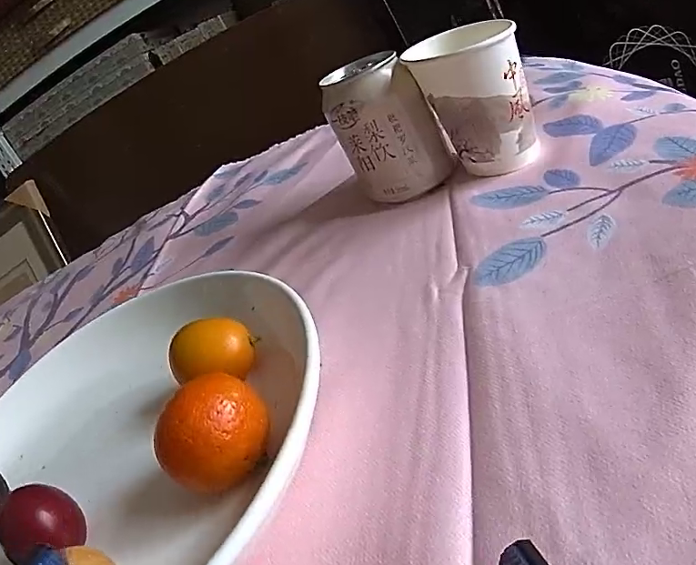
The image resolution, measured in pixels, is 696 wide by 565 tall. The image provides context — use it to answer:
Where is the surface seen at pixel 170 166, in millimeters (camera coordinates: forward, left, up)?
(1154, 373, 260)

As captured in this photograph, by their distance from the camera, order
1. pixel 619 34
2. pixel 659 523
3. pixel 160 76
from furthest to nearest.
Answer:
pixel 160 76 > pixel 619 34 > pixel 659 523

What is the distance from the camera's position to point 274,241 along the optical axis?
0.399m

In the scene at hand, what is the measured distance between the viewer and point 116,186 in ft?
3.818

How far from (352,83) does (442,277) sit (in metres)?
0.138

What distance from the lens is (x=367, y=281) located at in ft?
0.980

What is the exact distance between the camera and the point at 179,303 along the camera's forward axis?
0.319 metres

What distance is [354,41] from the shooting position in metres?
1.059

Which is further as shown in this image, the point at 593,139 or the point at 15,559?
the point at 593,139

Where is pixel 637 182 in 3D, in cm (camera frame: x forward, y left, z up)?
(25.2, -14.4, 5.6)

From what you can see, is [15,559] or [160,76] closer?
[15,559]

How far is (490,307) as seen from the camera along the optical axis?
23.2cm

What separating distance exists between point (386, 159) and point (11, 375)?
1.226ft

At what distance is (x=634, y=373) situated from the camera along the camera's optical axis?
169 mm

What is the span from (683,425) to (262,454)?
0.150 m

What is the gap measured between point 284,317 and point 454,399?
8.8 centimetres

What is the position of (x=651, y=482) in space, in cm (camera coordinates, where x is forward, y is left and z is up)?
(13.6, -8.9, -5.2)

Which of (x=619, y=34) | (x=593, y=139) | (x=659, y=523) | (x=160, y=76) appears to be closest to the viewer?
(x=659, y=523)

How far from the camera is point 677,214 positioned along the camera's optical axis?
21.9 cm

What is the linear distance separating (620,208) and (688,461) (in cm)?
14.2

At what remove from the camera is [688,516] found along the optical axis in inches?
4.82

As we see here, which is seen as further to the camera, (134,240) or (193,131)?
(193,131)

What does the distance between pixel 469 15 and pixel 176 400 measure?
998 millimetres
